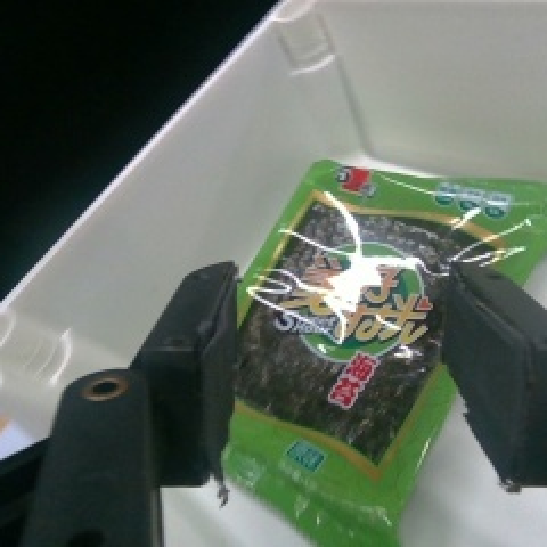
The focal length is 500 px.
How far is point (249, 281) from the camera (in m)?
0.211
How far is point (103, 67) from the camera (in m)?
0.899
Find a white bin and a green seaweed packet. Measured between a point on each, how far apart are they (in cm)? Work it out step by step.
White bin: pixel (158, 215), depth ≈ 20.1 cm
Green seaweed packet: pixel (361, 343), depth ≈ 17.5 cm
Gap in the image plane ≈ 9.2 cm
Depth gap = 20.1 − 17.5 = 2.6 cm
Straight-line distance = √(gap in the image plane² + depth gap²) = √(9.2² + 2.6²) = 9.6 cm
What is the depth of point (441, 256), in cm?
18.1
